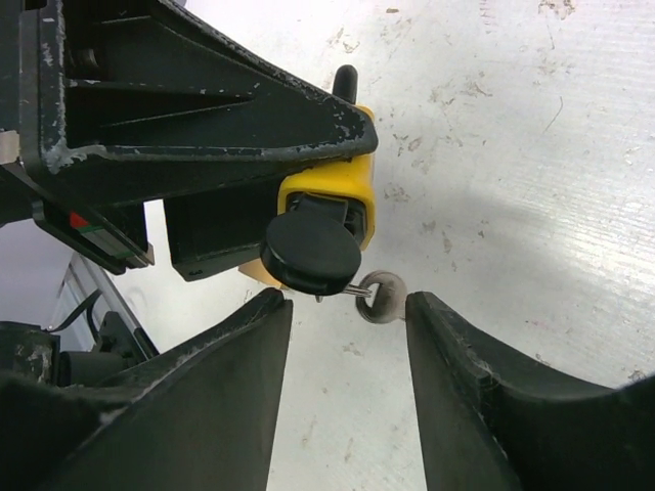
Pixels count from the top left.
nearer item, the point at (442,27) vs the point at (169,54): the point at (169,54)
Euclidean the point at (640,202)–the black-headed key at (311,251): 15.8 cm
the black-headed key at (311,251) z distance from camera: 10.3 cm
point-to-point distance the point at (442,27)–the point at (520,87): 7.8 cm
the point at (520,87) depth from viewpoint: 23.0 cm
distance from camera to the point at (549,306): 19.7 cm
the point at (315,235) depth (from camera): 10.7 cm
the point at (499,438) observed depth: 5.9 cm
